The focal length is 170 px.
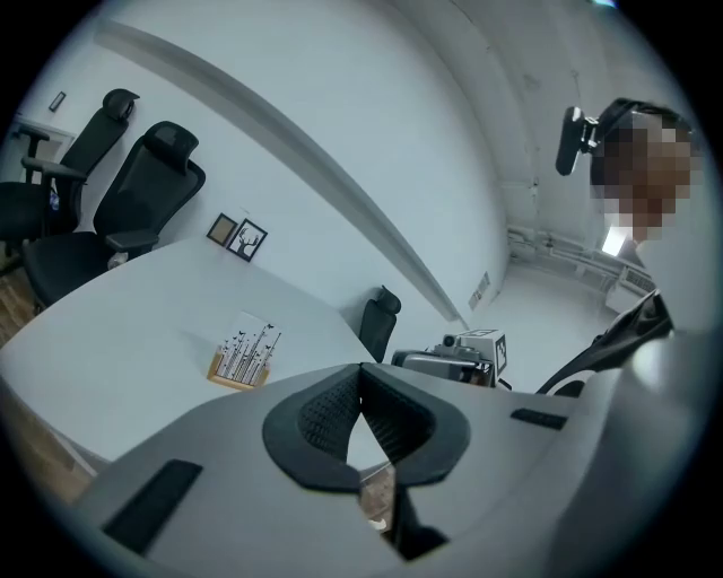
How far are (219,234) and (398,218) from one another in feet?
3.45

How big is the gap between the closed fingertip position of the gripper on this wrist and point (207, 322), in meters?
0.43

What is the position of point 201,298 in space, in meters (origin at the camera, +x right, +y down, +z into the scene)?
(-0.429, 0.033, 0.363)

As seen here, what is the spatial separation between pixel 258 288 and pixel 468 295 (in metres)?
2.20

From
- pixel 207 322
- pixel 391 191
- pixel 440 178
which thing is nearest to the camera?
pixel 207 322

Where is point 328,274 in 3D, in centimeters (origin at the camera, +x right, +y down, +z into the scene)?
(-21.6, -7.9, 113.5)

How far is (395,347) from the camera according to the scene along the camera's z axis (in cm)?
179.9

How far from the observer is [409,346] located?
1927 millimetres

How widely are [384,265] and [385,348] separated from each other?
71.2 centimetres

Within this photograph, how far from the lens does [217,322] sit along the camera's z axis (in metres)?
0.35

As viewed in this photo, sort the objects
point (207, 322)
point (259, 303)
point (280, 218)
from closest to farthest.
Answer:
point (207, 322)
point (259, 303)
point (280, 218)

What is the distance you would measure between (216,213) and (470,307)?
108.89 inches

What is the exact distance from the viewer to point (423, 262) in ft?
4.32

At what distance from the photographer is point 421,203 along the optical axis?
111.1 cm

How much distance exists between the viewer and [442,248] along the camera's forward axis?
1.37 m

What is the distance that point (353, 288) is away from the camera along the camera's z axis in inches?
49.77

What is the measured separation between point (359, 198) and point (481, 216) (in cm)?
146.3

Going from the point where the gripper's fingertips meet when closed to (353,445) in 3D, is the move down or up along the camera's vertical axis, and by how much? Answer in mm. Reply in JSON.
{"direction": "down", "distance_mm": 281}

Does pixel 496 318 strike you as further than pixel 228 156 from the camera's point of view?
Yes

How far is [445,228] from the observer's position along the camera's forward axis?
131.6 centimetres

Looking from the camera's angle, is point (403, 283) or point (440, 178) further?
point (403, 283)

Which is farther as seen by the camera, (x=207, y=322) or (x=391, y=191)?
(x=391, y=191)

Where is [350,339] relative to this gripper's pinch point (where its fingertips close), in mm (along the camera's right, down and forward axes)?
(-59, 232, 787)

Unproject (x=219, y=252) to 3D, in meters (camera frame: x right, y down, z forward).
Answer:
(-0.679, -0.166, 0.681)

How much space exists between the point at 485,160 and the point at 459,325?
218.2 centimetres

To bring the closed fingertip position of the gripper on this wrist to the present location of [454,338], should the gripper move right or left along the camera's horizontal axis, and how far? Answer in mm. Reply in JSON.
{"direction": "right", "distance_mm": 134}

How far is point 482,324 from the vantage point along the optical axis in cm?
240.3
